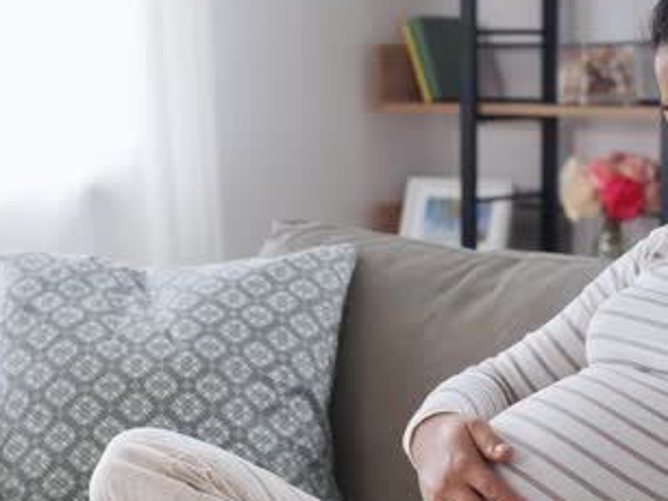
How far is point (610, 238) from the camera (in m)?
3.488
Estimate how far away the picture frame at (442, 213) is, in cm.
393.8
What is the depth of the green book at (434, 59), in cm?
392.4
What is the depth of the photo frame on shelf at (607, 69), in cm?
351.8
